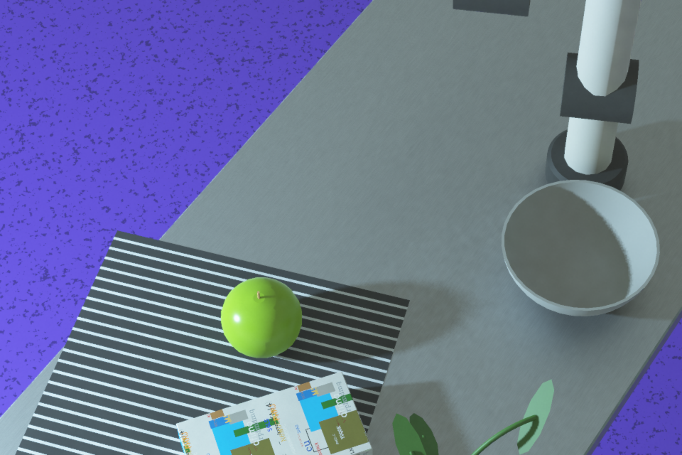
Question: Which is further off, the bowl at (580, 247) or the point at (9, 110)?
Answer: the point at (9, 110)

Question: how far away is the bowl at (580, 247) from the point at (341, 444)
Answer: 1.1 feet

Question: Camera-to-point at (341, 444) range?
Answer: 5.0 feet

